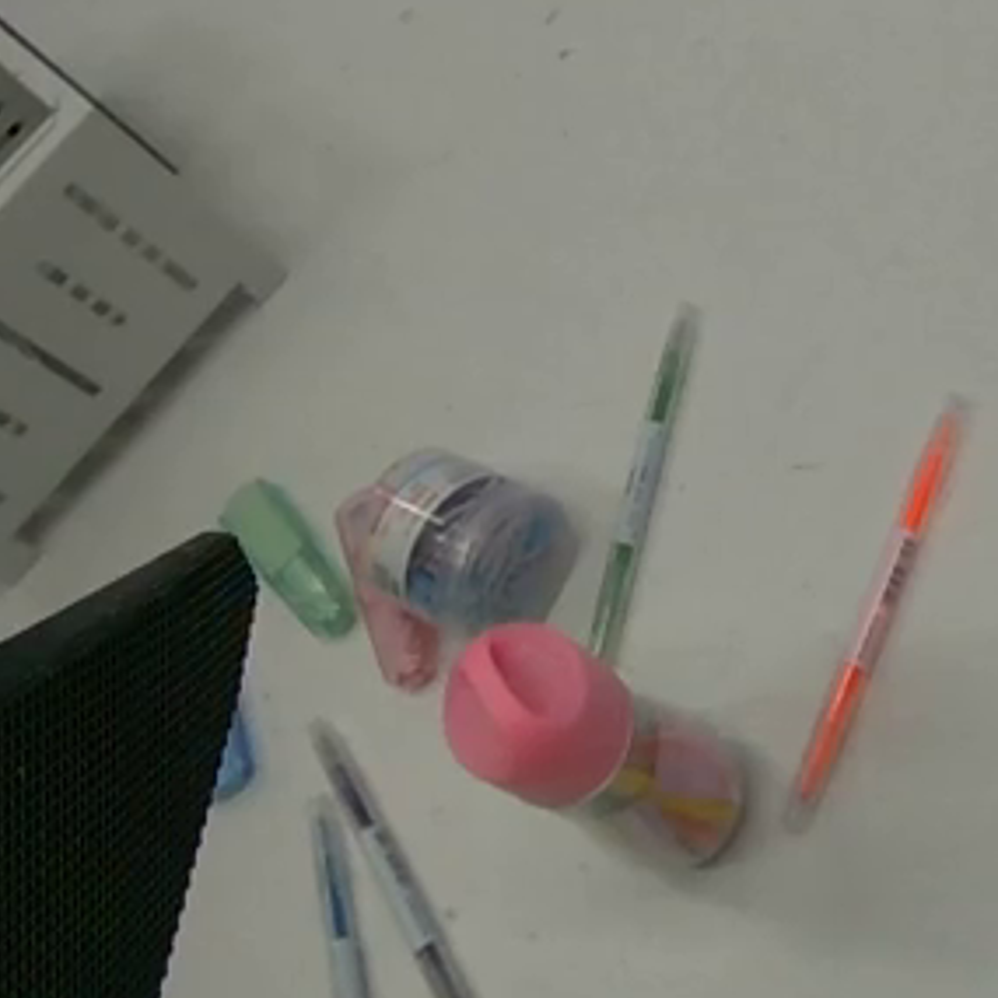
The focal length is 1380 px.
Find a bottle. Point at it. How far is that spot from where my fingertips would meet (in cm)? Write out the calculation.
Where the fingertips would meet: at (649, 531), depth ≈ 14.9 cm
Bottle: at (544, 719), depth ≈ 34.2 cm
Ahead = object depth - fingertip depth = 34.2 - 14.9 = 19.3 cm
Right of the fingertips ≈ -2.8 cm
Down from the fingertips ≈ 7.0 cm
Distance = √(ahead² + right² + down²) = √(19.3² + (-2.8)² + 7.0²) = 20.7 cm
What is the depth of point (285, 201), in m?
0.667
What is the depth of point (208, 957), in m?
0.489
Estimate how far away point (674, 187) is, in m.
0.574
